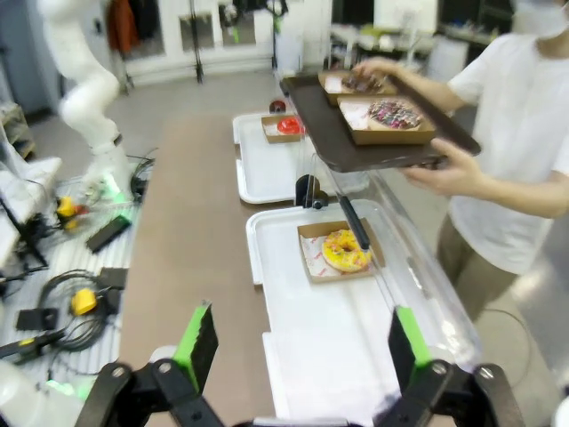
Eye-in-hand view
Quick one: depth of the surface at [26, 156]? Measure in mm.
2795
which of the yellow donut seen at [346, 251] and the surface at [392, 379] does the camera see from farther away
yellow donut seen at [346, 251]
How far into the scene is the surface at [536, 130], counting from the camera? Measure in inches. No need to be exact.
17
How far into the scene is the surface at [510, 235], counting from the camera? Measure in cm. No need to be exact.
60
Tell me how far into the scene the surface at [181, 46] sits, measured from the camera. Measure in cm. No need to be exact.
366
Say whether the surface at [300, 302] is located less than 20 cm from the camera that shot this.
no
